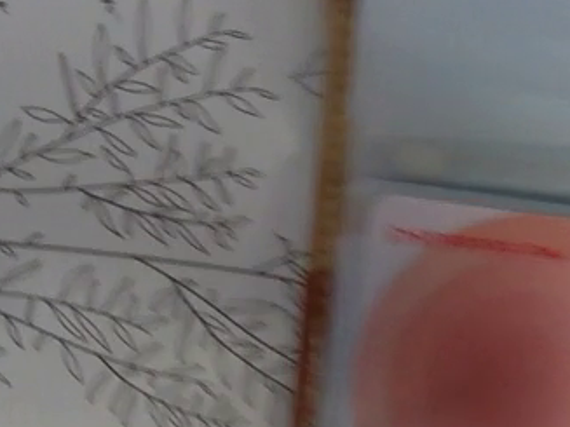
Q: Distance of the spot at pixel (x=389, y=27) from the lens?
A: approx. 4.8 inches
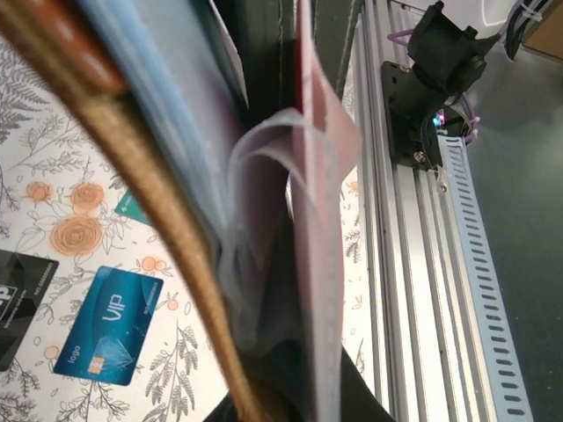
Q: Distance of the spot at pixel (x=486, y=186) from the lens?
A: approx. 19.5 inches
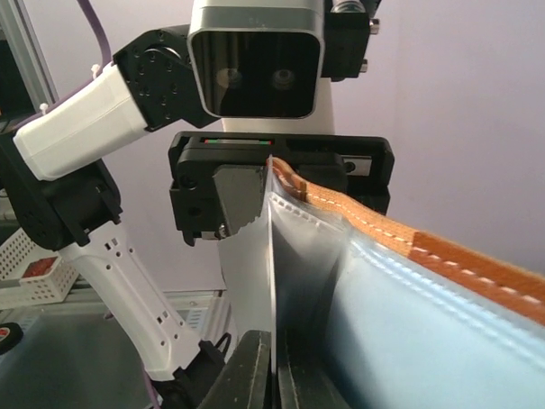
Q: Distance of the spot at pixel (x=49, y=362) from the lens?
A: approx. 27.4 inches
